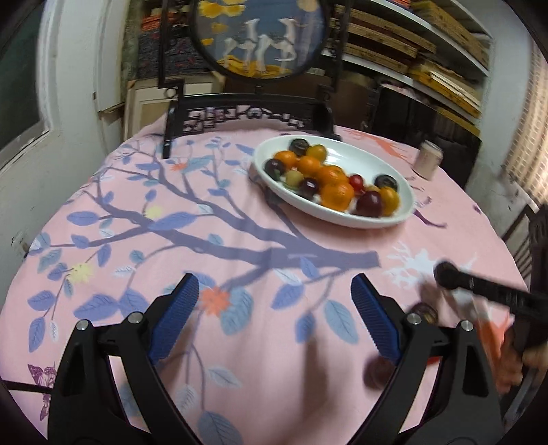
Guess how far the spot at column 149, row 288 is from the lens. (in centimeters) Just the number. 15.2
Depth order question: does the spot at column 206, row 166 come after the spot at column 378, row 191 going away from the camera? yes
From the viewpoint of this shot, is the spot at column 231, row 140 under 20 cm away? no
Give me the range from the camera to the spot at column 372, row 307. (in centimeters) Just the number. 8.5
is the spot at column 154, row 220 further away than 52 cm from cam no
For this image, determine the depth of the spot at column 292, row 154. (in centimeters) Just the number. 29.6
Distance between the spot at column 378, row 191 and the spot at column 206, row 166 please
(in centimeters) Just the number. 25.7
